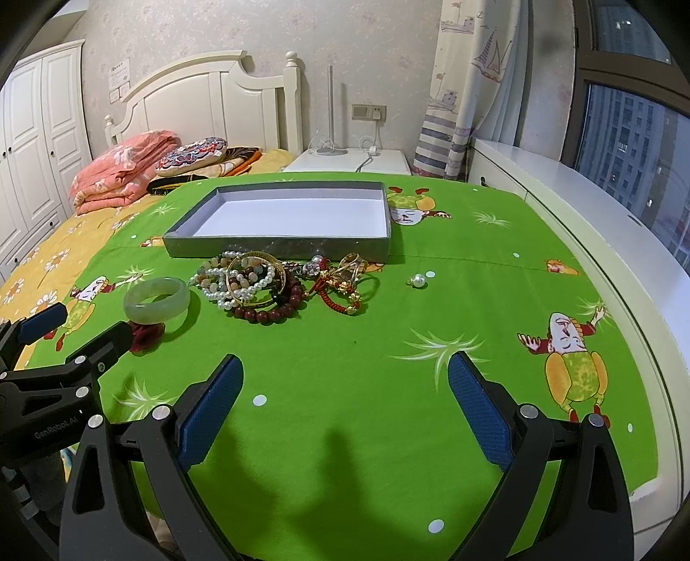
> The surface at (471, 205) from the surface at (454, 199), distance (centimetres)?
3.2 cm
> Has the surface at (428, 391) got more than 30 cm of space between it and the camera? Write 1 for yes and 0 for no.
0
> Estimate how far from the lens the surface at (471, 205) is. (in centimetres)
42.0 cm
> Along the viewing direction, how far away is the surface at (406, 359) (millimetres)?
204 mm
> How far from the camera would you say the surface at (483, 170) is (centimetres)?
69.5 cm
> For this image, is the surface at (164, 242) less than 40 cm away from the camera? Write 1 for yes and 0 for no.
1
